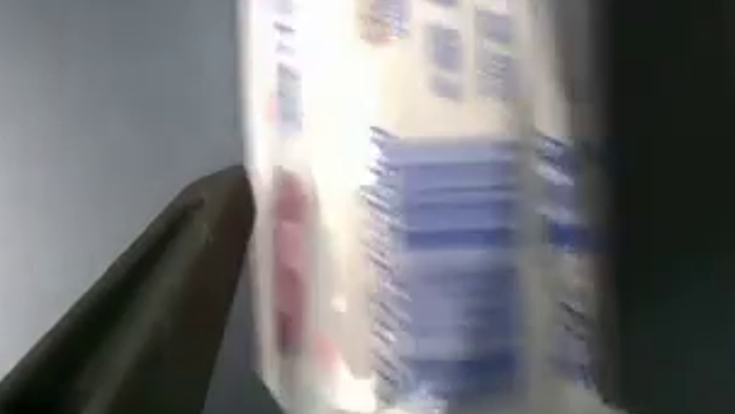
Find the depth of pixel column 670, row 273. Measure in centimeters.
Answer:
~19.9 cm
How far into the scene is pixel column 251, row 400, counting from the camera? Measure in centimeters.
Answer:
~16.5 cm
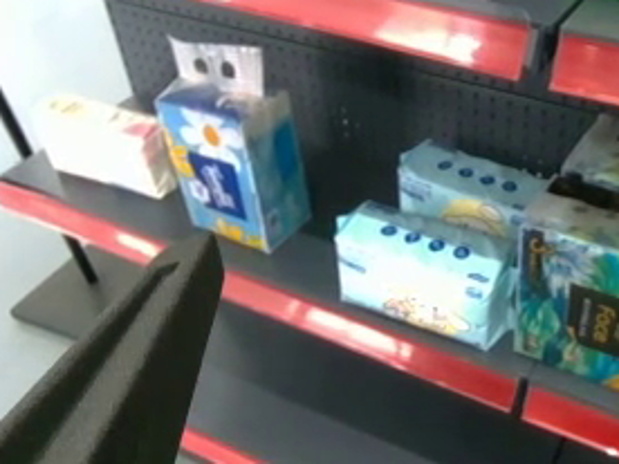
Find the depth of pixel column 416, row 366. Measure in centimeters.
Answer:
~82.3 cm
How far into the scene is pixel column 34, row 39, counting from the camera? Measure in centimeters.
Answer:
~257.8 cm
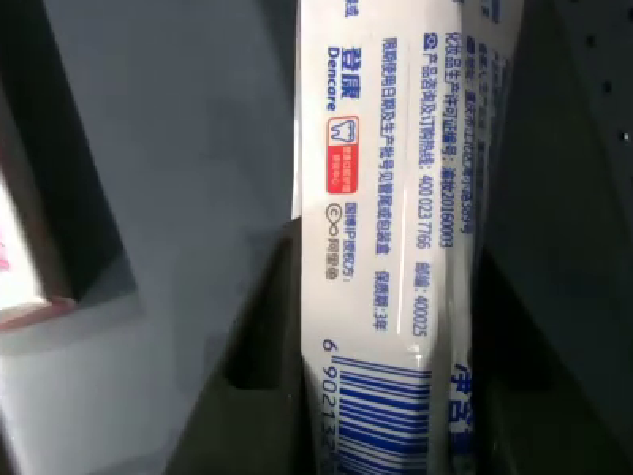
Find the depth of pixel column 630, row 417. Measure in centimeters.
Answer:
~26.2 cm
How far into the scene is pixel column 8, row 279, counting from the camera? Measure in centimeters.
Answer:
~14.0 cm
